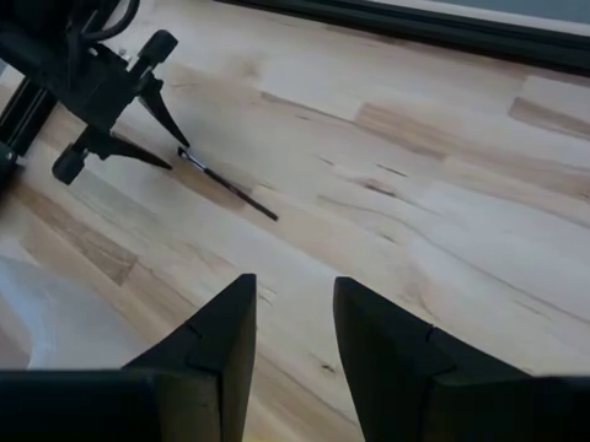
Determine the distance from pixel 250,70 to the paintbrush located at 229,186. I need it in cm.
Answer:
Around 14.0 cm.
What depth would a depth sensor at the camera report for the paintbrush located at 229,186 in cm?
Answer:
Estimated at 41.5 cm.
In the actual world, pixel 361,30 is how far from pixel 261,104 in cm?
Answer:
It comes to 12.7 cm.
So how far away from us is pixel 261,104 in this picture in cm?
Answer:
Estimated at 43.1 cm.
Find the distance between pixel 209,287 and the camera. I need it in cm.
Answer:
Close to 38.7 cm.
